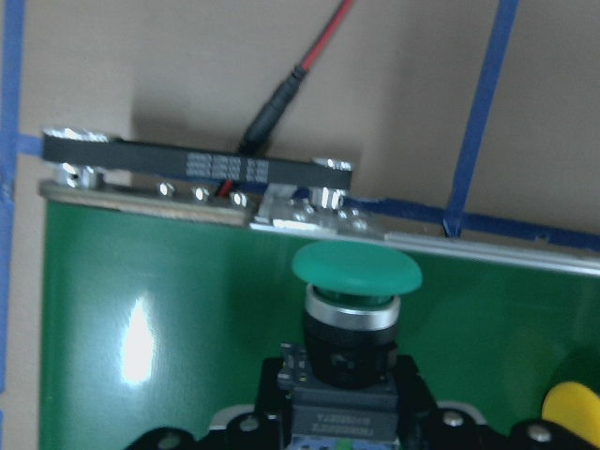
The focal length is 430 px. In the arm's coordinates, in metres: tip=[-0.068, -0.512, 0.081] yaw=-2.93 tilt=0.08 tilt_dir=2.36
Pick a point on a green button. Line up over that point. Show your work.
Green button: pixel (338, 266)
Where the gripper would land: (336, 382)
Gap right in the image ~ -0.001 m
Gap up in the image ~ 0.048 m
Image right, in the arm's axes = (cos(yaw), sin(yaw)) = (cos(-2.93), sin(-2.93)) = (-0.978, -0.210)
Image up, in the arm's axes = (-sin(yaw), cos(yaw)) = (0.210, -0.978)
Move = gap right * image right + gap up * image up = -0.001 * (-0.978, -0.210) + 0.048 * (0.210, -0.978) = (0.011, -0.047) m
New position = tip + move = (-0.068, -0.512) + (0.011, -0.047) = (-0.057, -0.559) m
Distance to move = sqrt(0.011**2 + (-0.047)**2) = 0.048 m
Lined up already (within 0.02 m)? 0.048 >= 0.02, so no
